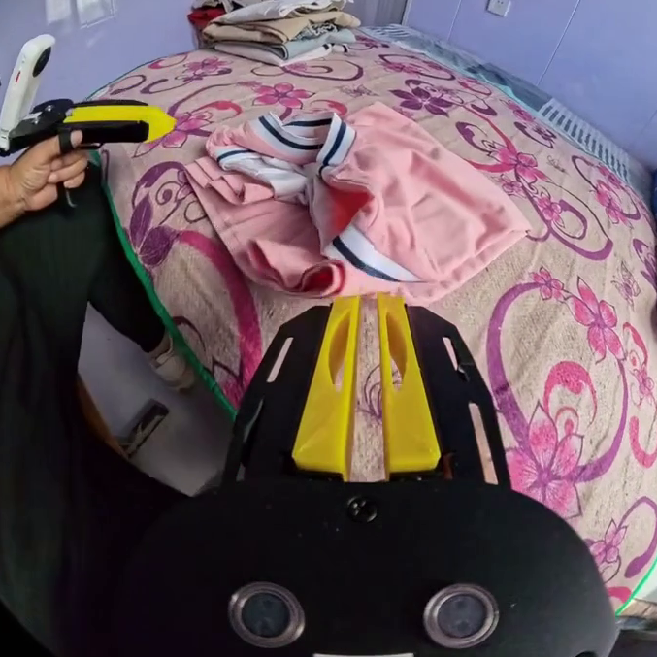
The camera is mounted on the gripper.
Looking through the camera, the surface at <454, 292> is about 25.1 cm away.
The depth gap between the surface at <477, 193> and the farther surface at <468, 107> is 14.6 cm.
The depth of the surface at <154, 148> is 31.6 cm.
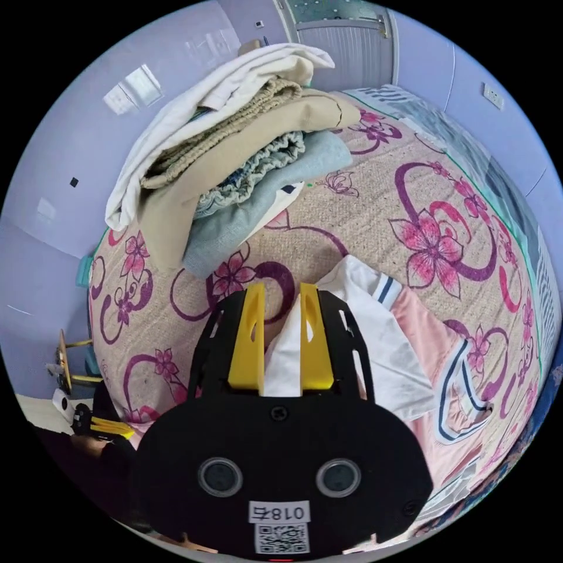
Looking through the camera, the surface at <202, 299> is about 22.7 cm away.
The depth gap between the surface at <367, 288> and the farther surface at <381, 172> is 3.3 cm.
The depth of the surface at <157, 304> is 23.7 cm.
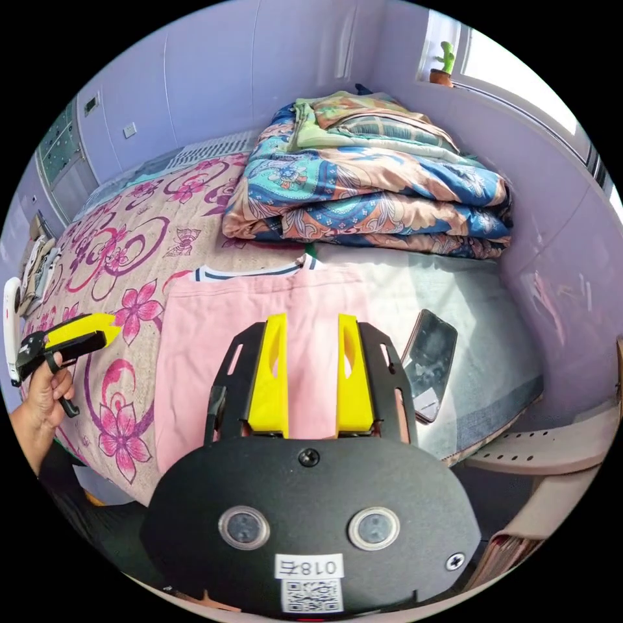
Looking through the camera, the surface at <318, 426> is about 18.7 cm away.
The depth gap between the surface at <453, 425> and the farther surface at <409, 246> is 12.1 cm.
The depth of the surface at <262, 397> is 6.8 cm.
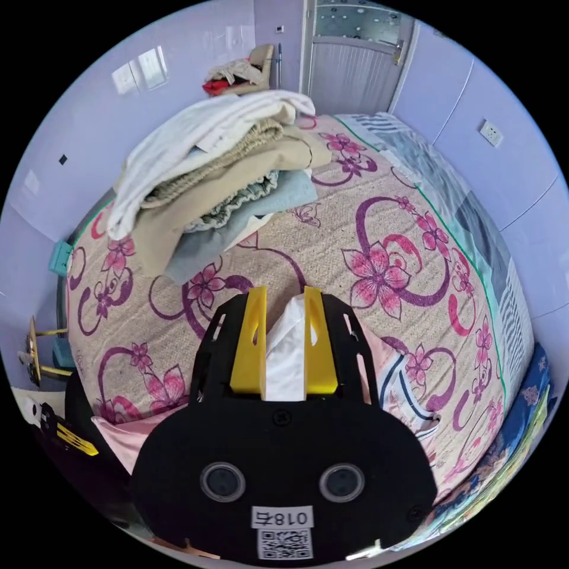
Looking through the camera, the surface at <290, 156> is about 15.6 cm away.
The depth gap between the surface at <218, 239> and the farther surface at <396, 169> is 13.7 cm.
The depth of the surface at <272, 435> is 3.9 cm.
